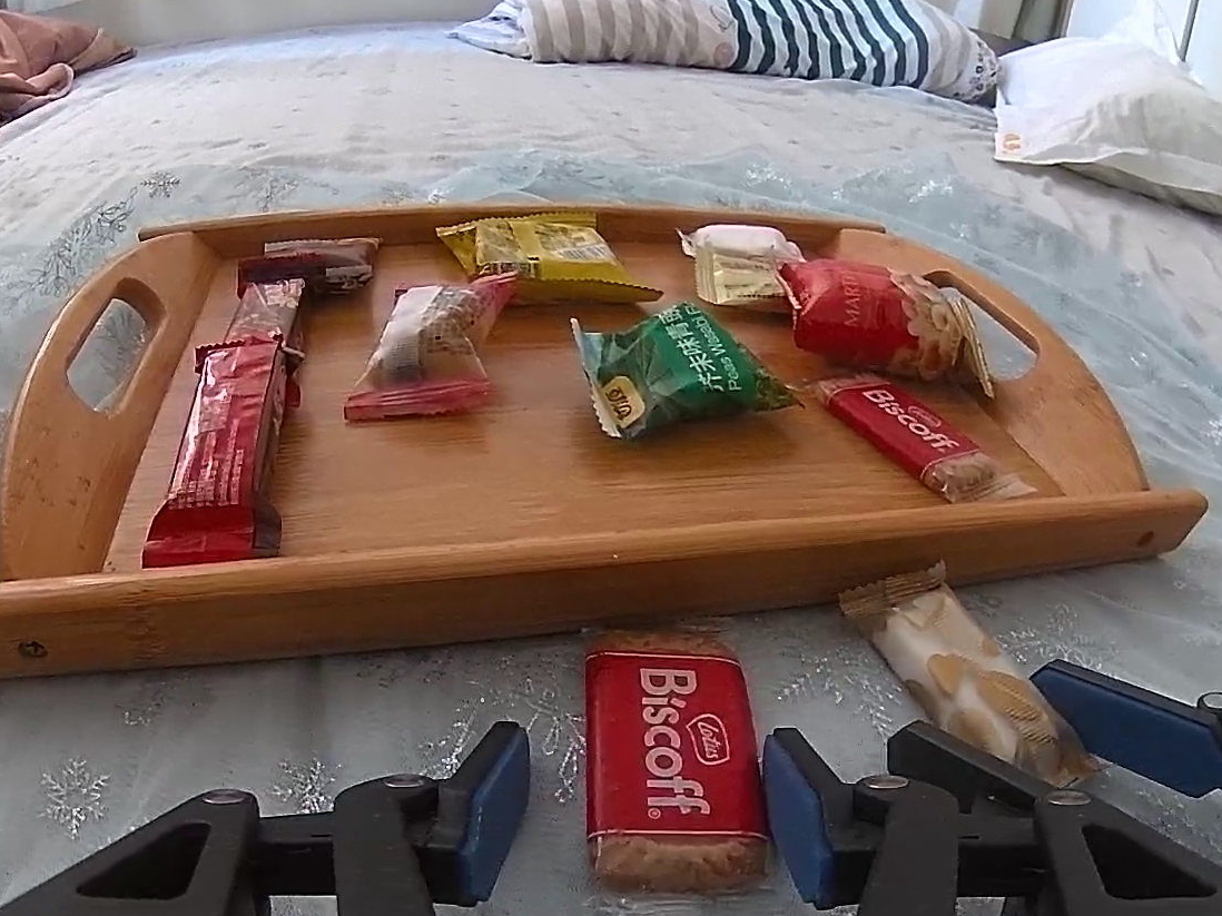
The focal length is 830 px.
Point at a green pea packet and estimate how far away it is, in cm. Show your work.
Position in the image: (680, 375)
Endpoints: (587, 384), (747, 349)
Apparent size = √((747 − 587)² + (384 − 349)²) = 164 px
Physical size ≈ 5.1 cm
Depth = focal length × physical size ÷ apparent size = 830 × 5.1 ÷ 164 = 25.8 cm
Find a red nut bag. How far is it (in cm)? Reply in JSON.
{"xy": [880, 325], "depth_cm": 29.0}
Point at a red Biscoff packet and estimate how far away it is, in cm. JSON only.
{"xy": [674, 768], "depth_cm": 15.0}
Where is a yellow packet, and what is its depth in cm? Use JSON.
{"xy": [547, 258], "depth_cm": 32.6}
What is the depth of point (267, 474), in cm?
20.3
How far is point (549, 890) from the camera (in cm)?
14.2
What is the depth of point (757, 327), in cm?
32.7
